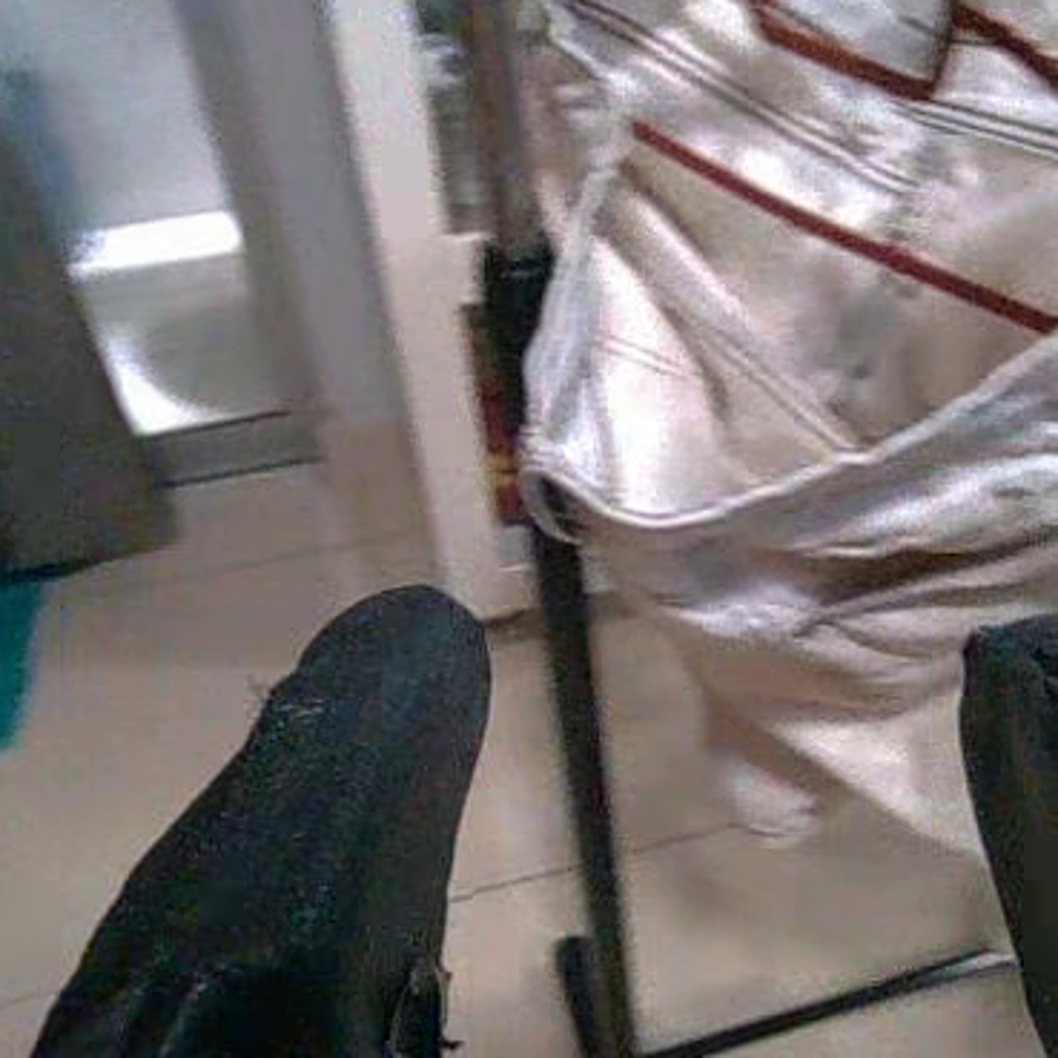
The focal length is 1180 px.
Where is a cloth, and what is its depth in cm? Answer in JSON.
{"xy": [830, 471], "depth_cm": 35.7}
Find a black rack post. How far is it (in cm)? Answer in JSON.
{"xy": [500, 87], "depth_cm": 36.5}
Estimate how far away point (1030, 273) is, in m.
0.455
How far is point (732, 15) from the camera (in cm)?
46.0
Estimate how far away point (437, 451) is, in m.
1.032
